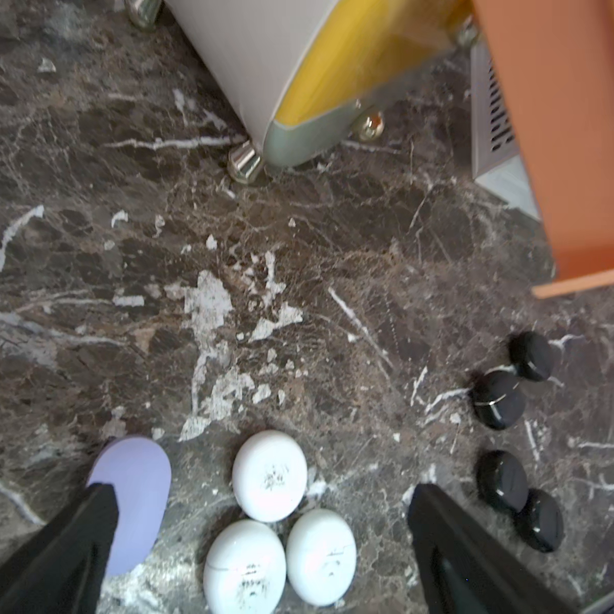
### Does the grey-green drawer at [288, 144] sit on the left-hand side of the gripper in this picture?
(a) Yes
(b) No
b

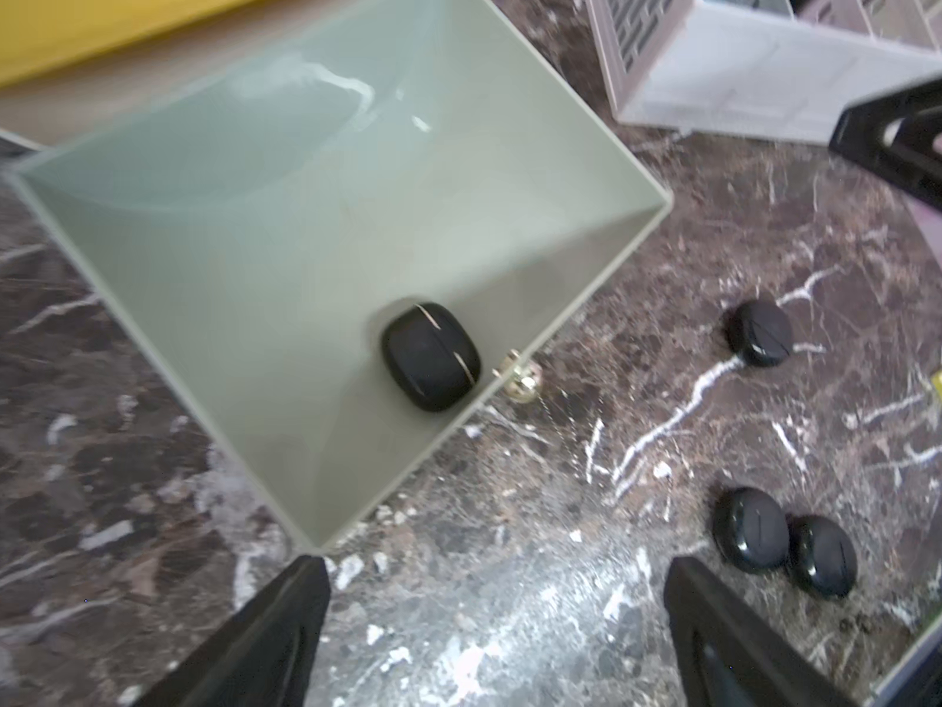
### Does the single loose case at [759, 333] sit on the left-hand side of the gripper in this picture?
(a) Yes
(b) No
b

